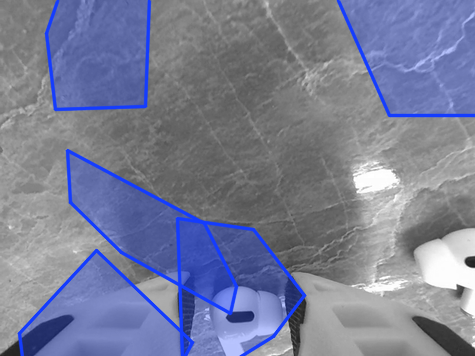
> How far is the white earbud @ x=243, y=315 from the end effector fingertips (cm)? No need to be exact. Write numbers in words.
One centimetre.
